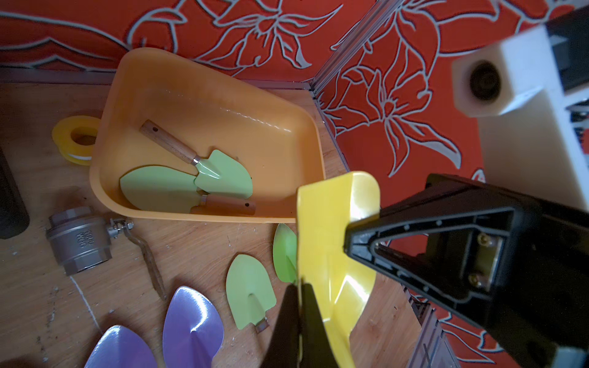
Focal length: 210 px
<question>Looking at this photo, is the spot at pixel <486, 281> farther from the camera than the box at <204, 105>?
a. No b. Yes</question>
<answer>a. No</answer>
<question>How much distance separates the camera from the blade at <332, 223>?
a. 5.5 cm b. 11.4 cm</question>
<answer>b. 11.4 cm</answer>
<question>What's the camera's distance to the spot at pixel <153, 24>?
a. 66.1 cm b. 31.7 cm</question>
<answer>b. 31.7 cm</answer>
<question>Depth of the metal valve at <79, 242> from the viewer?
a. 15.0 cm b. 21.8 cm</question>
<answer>b. 21.8 cm</answer>
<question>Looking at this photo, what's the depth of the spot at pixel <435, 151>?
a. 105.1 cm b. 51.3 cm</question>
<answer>b. 51.3 cm</answer>
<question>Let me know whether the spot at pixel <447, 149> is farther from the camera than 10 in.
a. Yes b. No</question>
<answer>a. Yes</answer>
